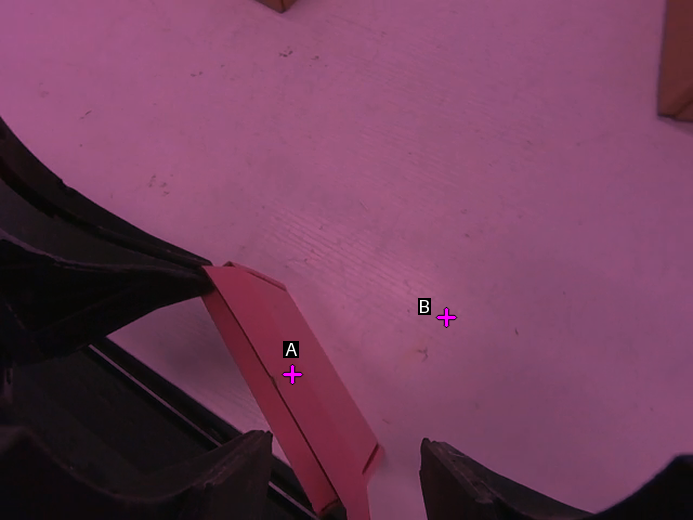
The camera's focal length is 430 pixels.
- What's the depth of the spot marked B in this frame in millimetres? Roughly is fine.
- 274 millimeters
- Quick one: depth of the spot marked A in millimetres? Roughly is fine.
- 203 millimeters
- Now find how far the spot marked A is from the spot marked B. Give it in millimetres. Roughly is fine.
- 116 millimeters
